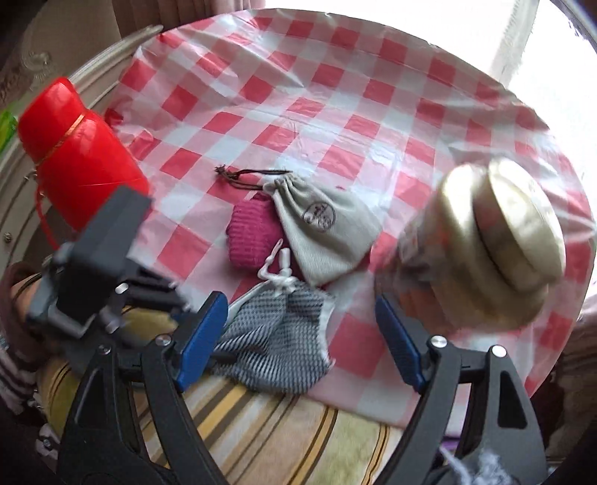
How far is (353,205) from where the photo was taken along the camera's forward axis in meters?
0.239

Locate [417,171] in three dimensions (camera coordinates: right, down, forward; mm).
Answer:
(184, -98, 323)

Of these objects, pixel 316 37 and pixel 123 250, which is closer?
pixel 123 250

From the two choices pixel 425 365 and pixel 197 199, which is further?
pixel 197 199

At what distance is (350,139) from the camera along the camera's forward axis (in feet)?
1.148

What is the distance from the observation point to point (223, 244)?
0.256 meters

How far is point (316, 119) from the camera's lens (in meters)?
0.373

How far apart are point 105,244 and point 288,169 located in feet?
0.867

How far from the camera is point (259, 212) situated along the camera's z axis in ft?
0.790

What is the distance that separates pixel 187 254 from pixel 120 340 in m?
0.150

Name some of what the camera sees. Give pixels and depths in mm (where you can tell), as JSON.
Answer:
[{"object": "grey pouch", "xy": [325, 231], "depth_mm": 227}, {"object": "red-checked cloth", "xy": [299, 93], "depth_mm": 411}, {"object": "houndstooth pouch", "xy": [276, 343], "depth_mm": 192}, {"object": "red flask", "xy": [78, 149]}, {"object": "knit", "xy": [254, 235], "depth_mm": 229}]

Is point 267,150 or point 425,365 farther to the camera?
point 267,150

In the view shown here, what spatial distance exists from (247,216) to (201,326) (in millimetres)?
161

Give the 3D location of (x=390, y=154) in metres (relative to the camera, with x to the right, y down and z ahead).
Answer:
(0.144, -0.127, 0.338)

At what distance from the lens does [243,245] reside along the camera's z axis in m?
0.225

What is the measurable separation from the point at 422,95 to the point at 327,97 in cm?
20.2

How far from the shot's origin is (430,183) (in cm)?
31.2

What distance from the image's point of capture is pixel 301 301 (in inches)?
7.97
